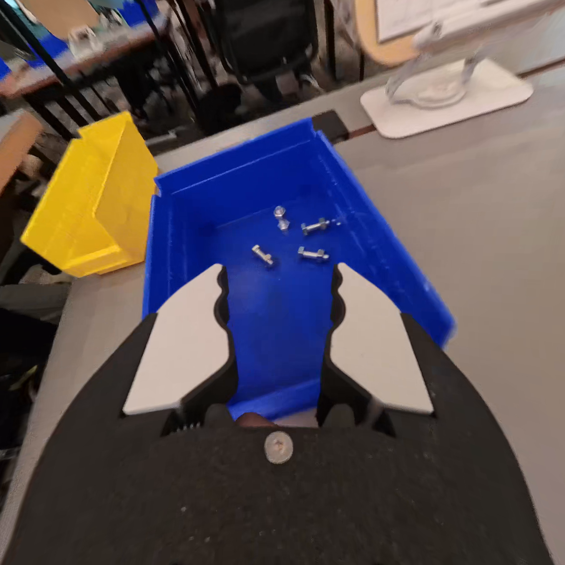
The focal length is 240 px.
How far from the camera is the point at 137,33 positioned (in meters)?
1.546

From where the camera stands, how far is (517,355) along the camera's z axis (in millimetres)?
211

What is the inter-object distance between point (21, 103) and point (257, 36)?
3295 millimetres

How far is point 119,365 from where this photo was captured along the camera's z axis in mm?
70

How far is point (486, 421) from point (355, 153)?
0.422 metres

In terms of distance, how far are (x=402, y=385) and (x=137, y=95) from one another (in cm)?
315.8

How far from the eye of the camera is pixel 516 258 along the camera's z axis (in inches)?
9.89

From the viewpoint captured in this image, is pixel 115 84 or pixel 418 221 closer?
pixel 418 221

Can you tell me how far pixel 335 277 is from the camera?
4.59 inches

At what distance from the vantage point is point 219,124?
1933 mm

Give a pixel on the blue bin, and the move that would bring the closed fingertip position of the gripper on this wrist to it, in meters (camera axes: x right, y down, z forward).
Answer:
[382, 232], offset (0.082, -0.031, 0.048)

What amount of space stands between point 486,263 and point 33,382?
1.784m

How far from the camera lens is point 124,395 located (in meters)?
0.062

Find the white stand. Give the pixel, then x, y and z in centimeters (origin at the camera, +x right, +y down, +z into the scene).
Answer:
[443, 91], at (27.2, -32.2, 40.1)

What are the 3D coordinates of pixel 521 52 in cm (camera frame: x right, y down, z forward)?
(42.6, -41.0, 42.2)

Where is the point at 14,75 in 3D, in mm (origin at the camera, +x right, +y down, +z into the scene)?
(-1949, -1505, 1723)

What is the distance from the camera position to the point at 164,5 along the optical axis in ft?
5.809

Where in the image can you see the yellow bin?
(88, 202)

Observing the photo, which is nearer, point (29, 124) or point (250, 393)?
point (250, 393)

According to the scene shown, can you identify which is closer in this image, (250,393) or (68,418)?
(68,418)
